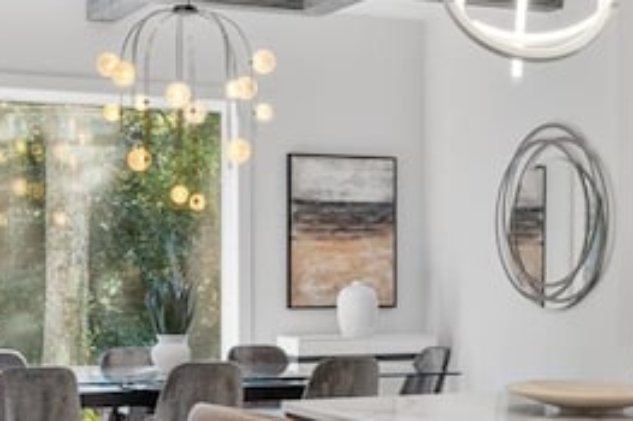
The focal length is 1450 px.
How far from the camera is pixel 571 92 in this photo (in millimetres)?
7387

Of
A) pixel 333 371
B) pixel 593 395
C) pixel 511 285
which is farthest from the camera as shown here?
pixel 511 285

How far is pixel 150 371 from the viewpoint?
7276 millimetres

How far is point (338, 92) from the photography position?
9.33 metres

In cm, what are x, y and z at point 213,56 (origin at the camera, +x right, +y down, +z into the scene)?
(-63, -95, 910)

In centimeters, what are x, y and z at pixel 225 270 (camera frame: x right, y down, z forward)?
(-58, 38, 929)

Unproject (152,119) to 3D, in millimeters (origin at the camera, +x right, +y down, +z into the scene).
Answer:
(-1011, -566, 9228)

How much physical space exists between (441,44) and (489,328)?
1978mm

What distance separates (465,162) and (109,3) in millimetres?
2271

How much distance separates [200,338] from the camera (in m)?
9.25

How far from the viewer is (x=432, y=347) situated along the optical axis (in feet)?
28.4

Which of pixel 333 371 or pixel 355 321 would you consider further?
pixel 355 321

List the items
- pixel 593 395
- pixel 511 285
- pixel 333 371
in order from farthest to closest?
1. pixel 511 285
2. pixel 333 371
3. pixel 593 395

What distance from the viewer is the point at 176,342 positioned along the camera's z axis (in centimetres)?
728

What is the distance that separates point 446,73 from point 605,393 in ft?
19.2

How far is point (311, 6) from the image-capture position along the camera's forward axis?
26.5 feet

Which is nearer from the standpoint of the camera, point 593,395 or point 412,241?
point 593,395

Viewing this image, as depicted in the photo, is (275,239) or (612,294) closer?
(612,294)

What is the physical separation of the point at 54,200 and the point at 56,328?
77 centimetres

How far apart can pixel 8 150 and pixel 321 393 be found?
3054 millimetres

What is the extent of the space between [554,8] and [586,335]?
1.85 metres

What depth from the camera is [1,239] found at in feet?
28.9

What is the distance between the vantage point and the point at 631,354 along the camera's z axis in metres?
6.40
